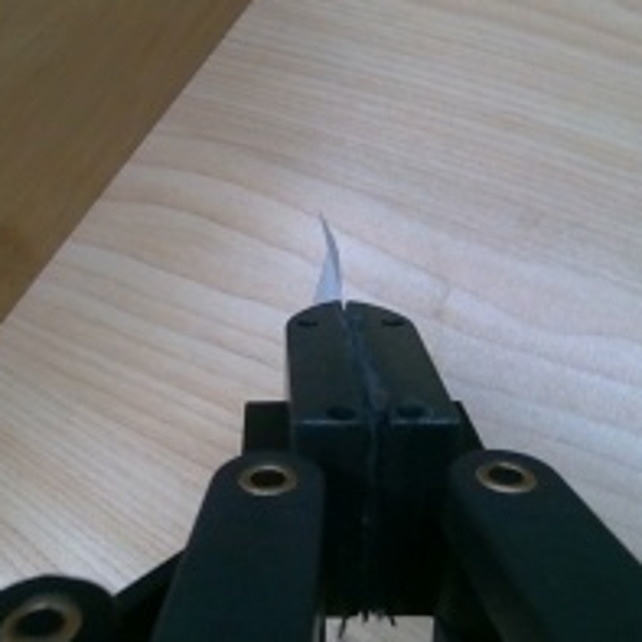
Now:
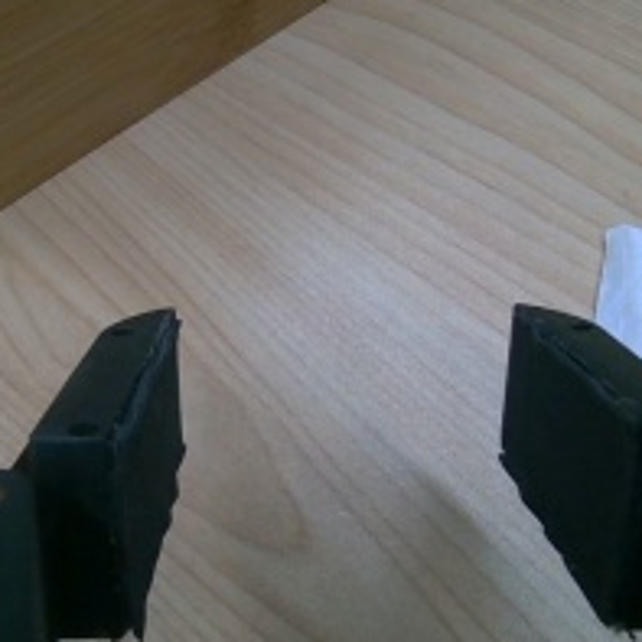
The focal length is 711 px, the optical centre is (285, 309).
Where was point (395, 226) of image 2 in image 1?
[187, 424]
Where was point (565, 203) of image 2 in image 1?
hidden
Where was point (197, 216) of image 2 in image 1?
[24, 461]
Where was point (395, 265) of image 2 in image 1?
[192, 464]
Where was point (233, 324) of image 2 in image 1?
[69, 560]
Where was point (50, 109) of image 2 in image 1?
out of view
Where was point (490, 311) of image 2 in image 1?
hidden
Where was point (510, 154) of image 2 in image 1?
[274, 320]
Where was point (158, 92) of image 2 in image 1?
out of view
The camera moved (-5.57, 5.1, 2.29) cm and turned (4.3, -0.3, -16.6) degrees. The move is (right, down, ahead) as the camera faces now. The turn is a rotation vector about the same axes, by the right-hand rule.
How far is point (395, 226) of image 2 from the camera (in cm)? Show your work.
Same point in image 1: (187, 424)
Lens distortion: small
Without the rotation = (187, 424) rotated by (-4.3, 0.3, 16.6) degrees = (153, 446)
Shift in x = 153 - 395 = -242 px
Pixels from centre = 153 - 285 = -132 px
Depth = (focal length * move right - pixels from centre * move ahead) / shift = (711 * (-5.57) - (-132) * 2.29) / (-242) = (-3960.27 - (-302.28)) / (-242) = -3657.99 / (-242) = 15.1 cm
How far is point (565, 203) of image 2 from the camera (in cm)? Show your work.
Same point in image 1: hidden, so can't triangulate
Depth by eye: about 15.3 cm
